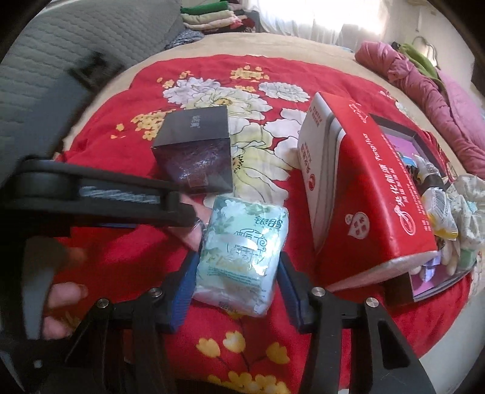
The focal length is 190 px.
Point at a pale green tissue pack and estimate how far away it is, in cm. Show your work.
Pixel: (245, 237)
Endpoints: (202, 247), (277, 264)
Size in the image = sqrt((277 - 202)^2 + (264 - 247)^2) = 77 px
True size ≈ 4.8 cm
Distance = focal length * true size / size in the image = 190 * 4.8 / 77 = 11.8 cm
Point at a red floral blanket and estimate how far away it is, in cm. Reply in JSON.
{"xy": [243, 353], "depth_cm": 10.6}
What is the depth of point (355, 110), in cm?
14.2
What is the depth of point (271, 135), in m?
0.237
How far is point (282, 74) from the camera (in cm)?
38.9
